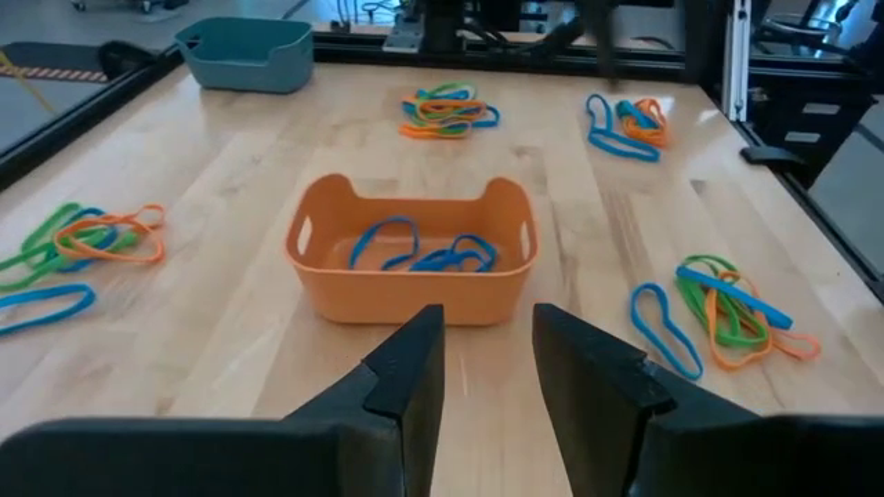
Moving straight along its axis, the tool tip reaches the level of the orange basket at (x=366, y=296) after 14.2 cm.
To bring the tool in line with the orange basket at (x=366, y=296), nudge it left.
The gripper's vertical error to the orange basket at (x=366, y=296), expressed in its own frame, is 5.9 cm down.
